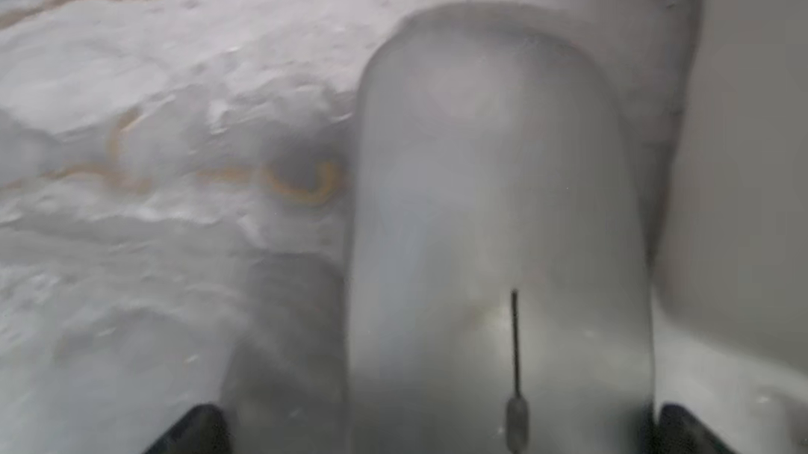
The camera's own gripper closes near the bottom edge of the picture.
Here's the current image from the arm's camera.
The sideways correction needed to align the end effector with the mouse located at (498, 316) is 9 mm right.
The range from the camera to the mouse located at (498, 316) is 85 mm.
